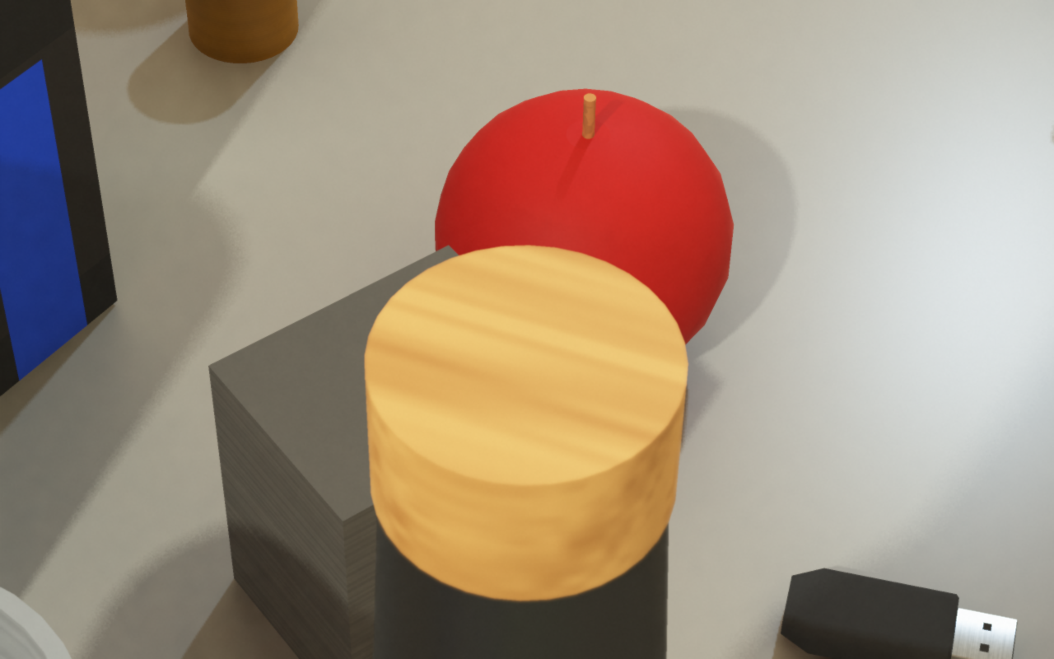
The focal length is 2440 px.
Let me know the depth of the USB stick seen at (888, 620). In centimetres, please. 48.1 centimetres
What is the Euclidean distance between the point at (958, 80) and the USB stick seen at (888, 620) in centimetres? 17.6 centimetres
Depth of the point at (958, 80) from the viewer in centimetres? 60.5 centimetres
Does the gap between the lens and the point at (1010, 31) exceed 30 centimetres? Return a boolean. true
